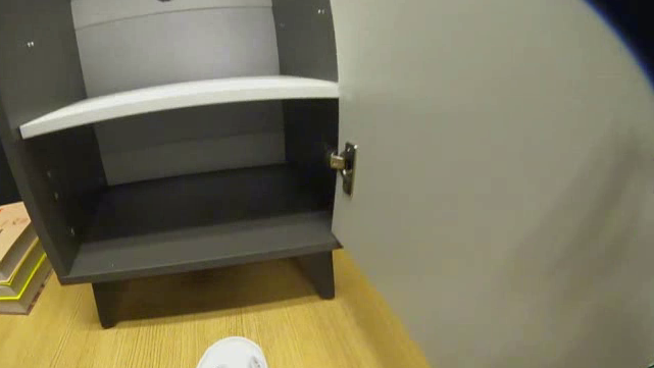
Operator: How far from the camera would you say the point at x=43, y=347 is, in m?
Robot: 0.282 m
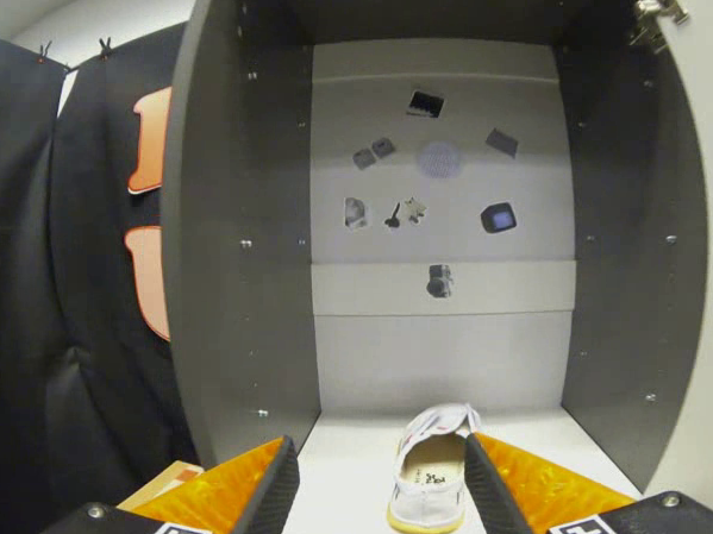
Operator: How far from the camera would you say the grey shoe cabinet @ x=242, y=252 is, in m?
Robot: 0.300 m
